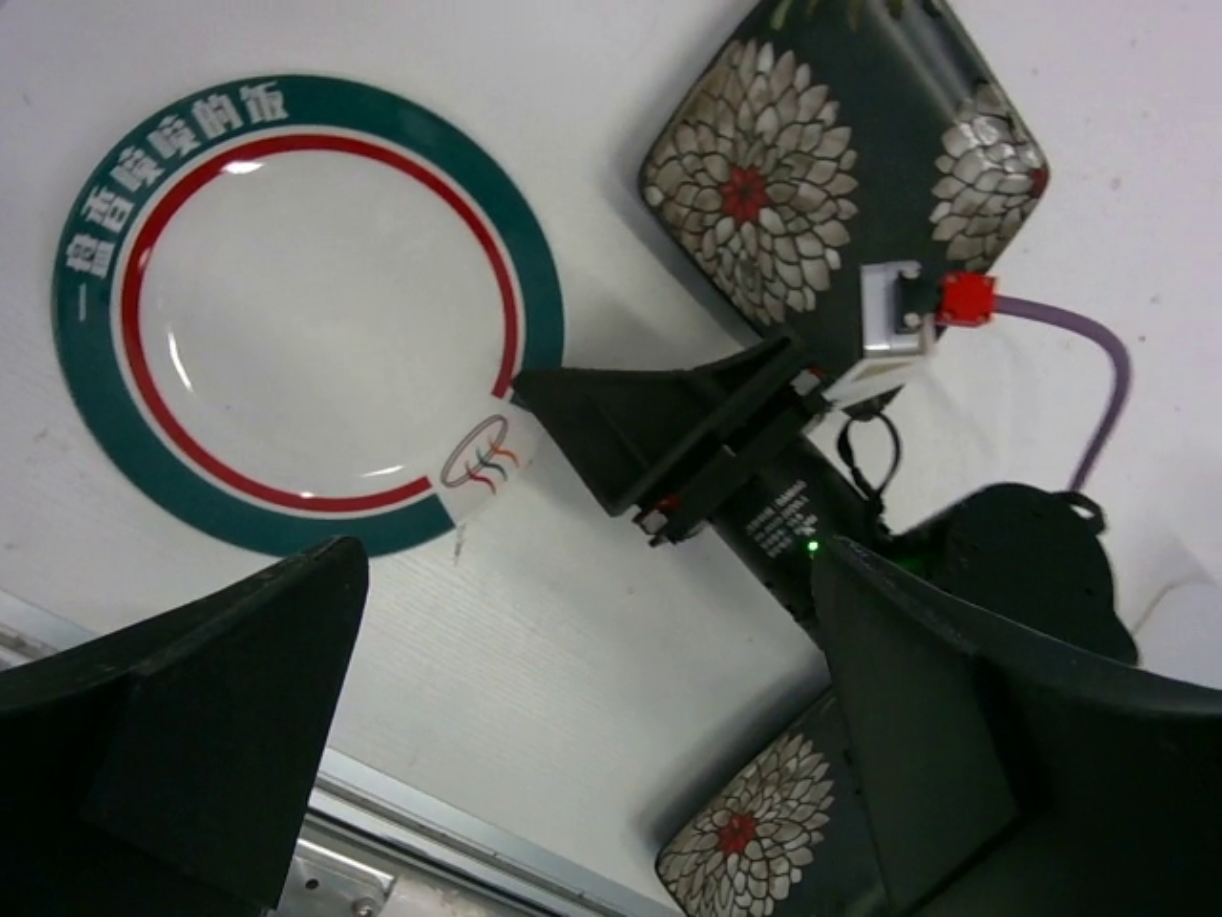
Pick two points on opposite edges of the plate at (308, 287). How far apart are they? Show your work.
Real size ≈ 19.5 cm
Opposite edges: (54, 314), (562, 314)
Apparent size = 562 - 54 = 508 px
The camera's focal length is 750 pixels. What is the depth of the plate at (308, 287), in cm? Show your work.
Depth = focal length · real size / apparent size = 750 · 19.5 / 508 = 28.8 cm
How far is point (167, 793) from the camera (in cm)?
8.4
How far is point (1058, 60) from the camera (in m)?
0.434
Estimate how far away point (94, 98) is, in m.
0.278
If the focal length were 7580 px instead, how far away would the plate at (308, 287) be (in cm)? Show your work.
Depth = focal length · real size / apparent size = 7580 · 19.5 / 508 = 291.0 cm
